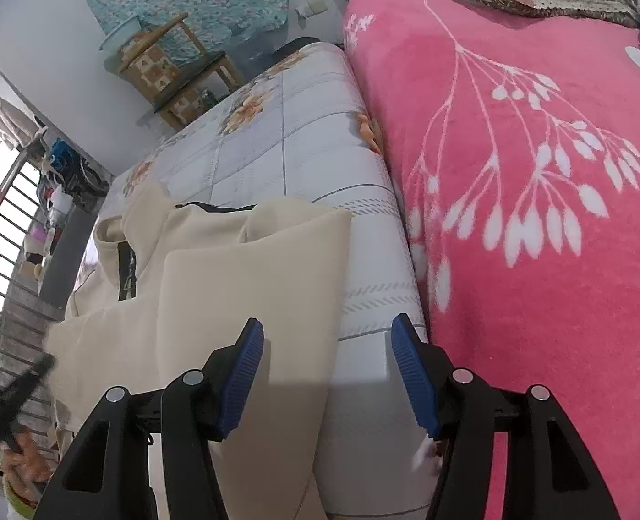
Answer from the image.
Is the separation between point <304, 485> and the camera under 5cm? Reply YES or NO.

NO.

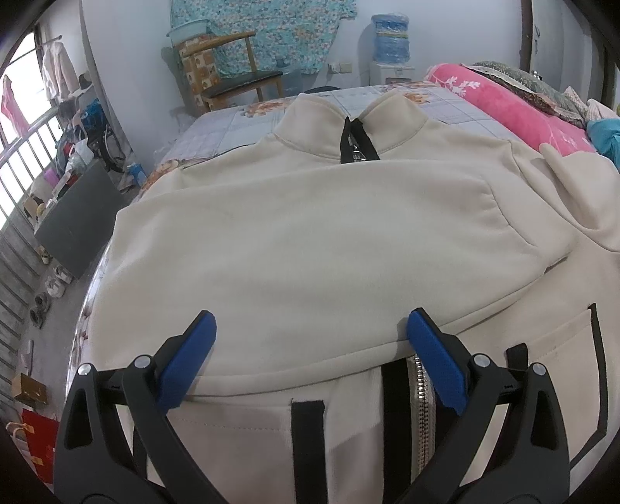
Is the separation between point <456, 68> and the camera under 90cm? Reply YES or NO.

YES.

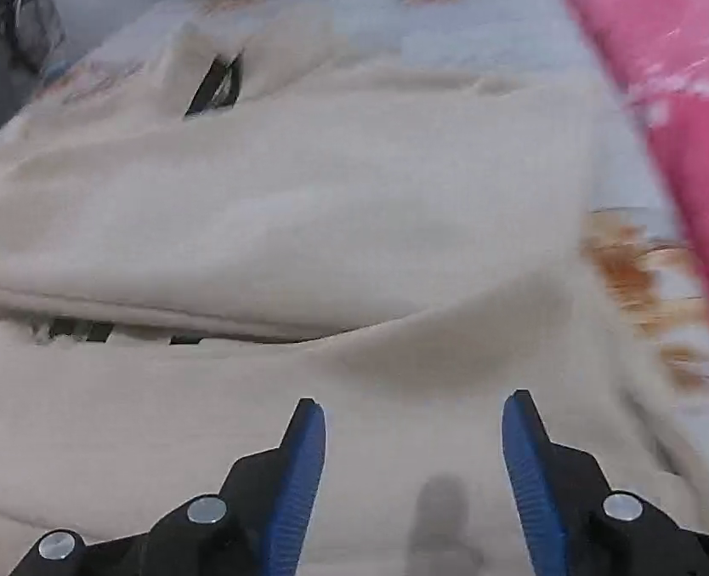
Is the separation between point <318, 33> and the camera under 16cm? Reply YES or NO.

NO.

